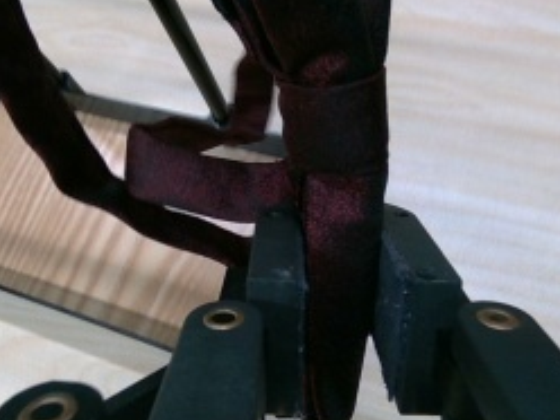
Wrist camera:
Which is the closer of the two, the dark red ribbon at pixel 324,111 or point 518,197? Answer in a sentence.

Comparing the dark red ribbon at pixel 324,111 with point 518,197, the nearer to the camera is the dark red ribbon at pixel 324,111.

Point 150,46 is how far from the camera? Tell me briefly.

Point 150,46 is at a depth of 28.3 cm.

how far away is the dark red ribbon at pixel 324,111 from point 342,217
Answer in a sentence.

The estimated distance from the dark red ribbon at pixel 324,111 to point 342,217 is 1.9 cm.

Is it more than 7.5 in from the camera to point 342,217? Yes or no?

no

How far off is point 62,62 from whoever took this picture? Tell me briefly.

Measured from the camera, point 62,62 is 28.9 cm away.

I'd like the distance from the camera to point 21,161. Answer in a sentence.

From the viewpoint of this photo, point 21,161 is 25.4 cm away.

